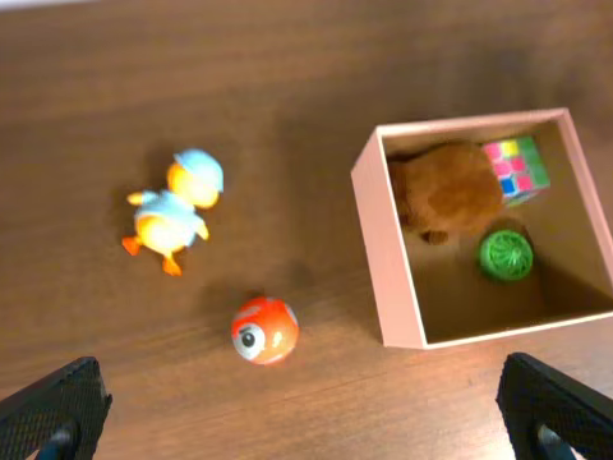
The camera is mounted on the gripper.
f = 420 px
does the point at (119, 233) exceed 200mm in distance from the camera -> yes
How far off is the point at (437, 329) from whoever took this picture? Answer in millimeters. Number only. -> 420
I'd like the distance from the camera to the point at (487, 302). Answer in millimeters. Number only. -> 432
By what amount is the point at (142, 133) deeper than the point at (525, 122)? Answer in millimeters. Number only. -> 63
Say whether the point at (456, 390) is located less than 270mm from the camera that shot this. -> no
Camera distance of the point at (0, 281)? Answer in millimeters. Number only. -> 398
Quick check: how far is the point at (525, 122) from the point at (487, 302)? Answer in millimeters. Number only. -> 184
